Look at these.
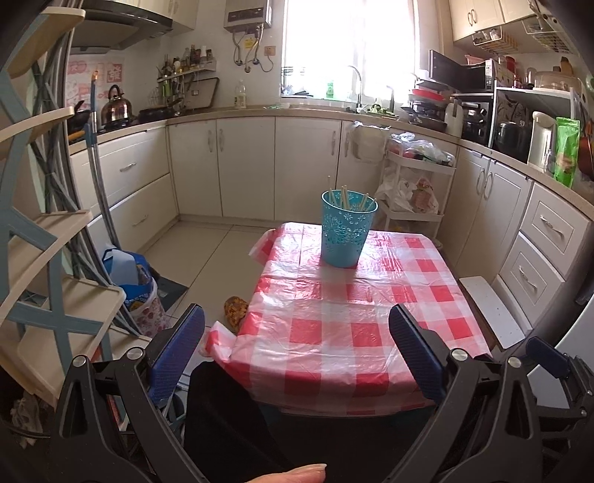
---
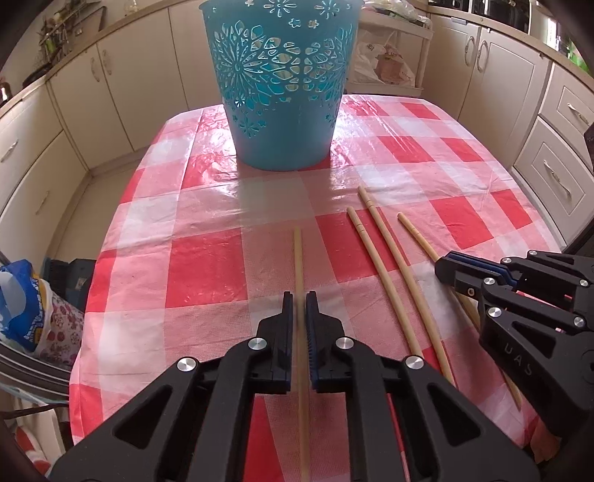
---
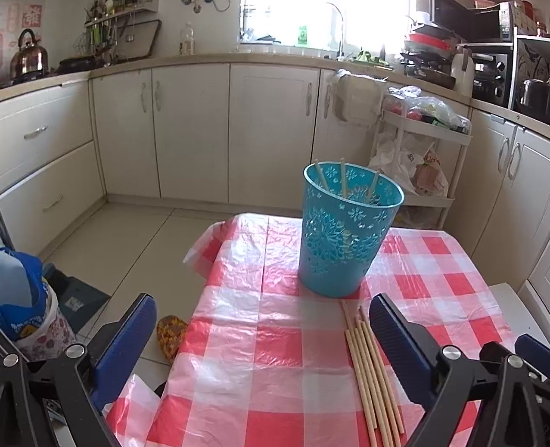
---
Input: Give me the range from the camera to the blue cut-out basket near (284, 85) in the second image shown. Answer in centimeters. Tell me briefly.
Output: Close to 12.9 centimeters.
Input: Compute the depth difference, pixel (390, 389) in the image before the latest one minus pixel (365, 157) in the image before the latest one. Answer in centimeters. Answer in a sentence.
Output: Depth difference is -15.4 centimeters.
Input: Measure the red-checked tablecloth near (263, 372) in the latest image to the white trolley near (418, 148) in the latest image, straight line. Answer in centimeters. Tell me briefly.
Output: About 89.6 centimeters.
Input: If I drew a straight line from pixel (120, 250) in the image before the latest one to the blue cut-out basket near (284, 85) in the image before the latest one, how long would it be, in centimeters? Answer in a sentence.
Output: I get 17.7 centimeters.
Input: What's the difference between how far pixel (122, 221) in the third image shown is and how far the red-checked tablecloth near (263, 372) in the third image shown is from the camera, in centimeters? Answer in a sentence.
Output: It's 94.3 centimeters deeper.
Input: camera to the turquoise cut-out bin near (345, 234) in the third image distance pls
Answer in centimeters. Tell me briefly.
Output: 29.4 centimeters from the camera.
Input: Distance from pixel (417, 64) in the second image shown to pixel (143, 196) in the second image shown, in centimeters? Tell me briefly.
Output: Around 103.8 centimeters, point to point.
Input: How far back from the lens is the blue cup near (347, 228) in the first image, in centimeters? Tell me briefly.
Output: Around 48.2 centimeters.
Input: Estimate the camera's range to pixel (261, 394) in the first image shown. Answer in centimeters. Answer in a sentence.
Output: I'd say 31.6 centimeters.
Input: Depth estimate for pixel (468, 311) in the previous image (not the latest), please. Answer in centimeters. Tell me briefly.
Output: 11.8 centimeters.
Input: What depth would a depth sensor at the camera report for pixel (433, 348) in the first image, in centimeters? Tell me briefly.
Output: 7.1 centimeters.
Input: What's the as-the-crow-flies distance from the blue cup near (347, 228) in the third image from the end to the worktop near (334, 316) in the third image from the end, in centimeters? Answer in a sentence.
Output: My estimate is 18.6 centimeters.
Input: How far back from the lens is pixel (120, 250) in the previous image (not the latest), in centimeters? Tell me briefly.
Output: Roughly 14.7 centimeters.
